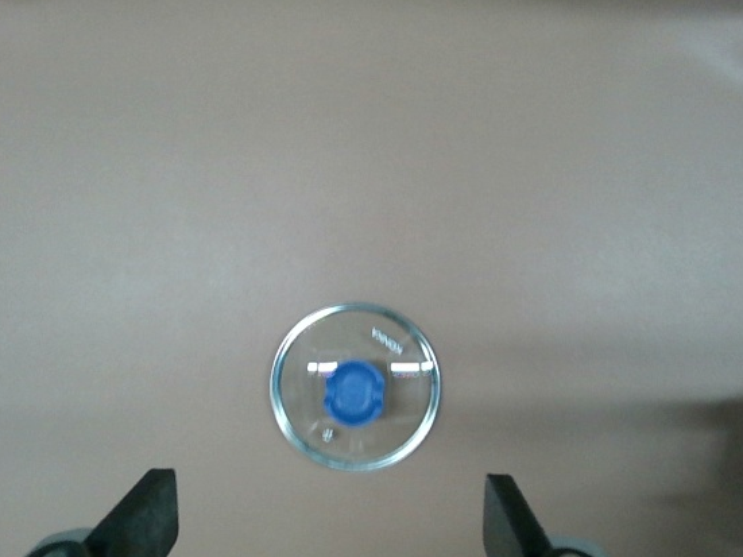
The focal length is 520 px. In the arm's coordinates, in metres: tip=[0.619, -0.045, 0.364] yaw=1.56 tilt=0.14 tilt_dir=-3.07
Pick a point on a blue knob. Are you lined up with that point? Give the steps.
Blue knob: at (355, 385)
Where the gripper would land: (358, 391)
Offset right in the picture ≈ -0.002 m
Offset up in the picture ≈ 0.006 m
Picture right, in the arm's axes = (cos(yaw), sin(yaw)) = (cos(1.56), sin(1.56)) = (0.011, 1.000)
Picture up, in the arm's axes = (-sin(yaw), cos(yaw)) = (-1.000, 0.011)
Move = offset right × picture right + offset up × picture up = -0.002 × (0.011, 1.000) + 0.006 × (-1.000, 0.011) = (-0.006, -0.002) m
New position = tip + move = (0.619, -0.045) + (-0.006, -0.002) = (0.613, -0.047) m
Distance to move = √((-0.006)² + (-0.002)²) = 0.006 m
Lined up (within 0.02 m)? 0.006 < 0.02, so yes
